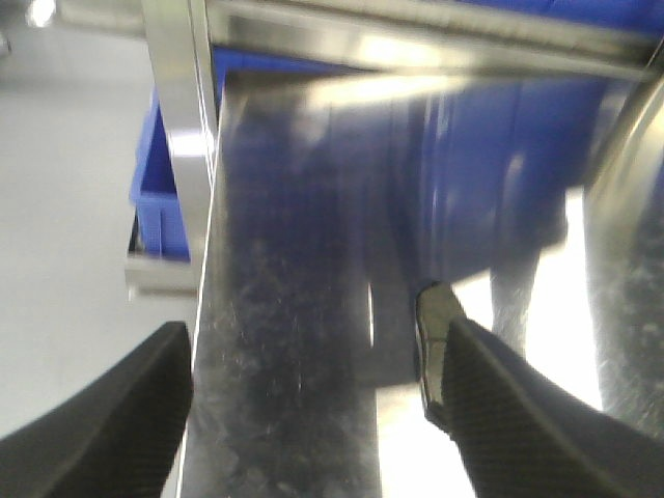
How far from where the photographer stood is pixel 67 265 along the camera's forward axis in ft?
4.315

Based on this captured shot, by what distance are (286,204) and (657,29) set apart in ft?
1.907

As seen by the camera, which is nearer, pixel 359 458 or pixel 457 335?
pixel 457 335

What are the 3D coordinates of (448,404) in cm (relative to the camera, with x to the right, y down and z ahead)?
(3.0, 4.1, 11.9)

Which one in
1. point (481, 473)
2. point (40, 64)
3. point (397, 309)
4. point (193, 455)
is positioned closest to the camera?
point (481, 473)

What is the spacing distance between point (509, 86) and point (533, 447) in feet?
1.950

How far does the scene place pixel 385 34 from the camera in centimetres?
58.6

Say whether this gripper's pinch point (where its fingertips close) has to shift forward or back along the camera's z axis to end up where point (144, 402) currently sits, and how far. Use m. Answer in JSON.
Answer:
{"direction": "back", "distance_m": 0.034}

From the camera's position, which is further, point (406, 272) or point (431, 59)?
point (431, 59)

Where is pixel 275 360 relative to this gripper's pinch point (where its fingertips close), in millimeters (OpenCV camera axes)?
(-29, 60, 225)

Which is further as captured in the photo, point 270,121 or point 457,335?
point 270,121

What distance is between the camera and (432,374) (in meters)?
0.336

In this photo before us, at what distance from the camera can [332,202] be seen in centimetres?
45.2

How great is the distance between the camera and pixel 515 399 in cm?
8.5

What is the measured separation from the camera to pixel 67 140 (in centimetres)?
162.8

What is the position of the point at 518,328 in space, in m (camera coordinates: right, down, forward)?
(0.146, 0.074, 0.374)

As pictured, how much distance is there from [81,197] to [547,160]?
130.1cm

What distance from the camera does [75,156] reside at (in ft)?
5.168

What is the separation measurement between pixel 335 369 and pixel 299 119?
284 millimetres

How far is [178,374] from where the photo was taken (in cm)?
10.6

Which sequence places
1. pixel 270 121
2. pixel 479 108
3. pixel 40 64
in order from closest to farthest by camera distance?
pixel 270 121 → pixel 479 108 → pixel 40 64

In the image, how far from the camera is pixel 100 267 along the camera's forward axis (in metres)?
1.317

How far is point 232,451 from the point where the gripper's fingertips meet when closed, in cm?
21.6

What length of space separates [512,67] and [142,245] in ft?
2.440

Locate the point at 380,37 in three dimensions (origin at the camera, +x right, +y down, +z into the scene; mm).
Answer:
(71, -216, 585)

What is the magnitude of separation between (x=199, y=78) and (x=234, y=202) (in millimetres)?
217

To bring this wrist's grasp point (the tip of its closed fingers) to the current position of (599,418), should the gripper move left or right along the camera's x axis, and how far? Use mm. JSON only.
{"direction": "right", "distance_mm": 43}
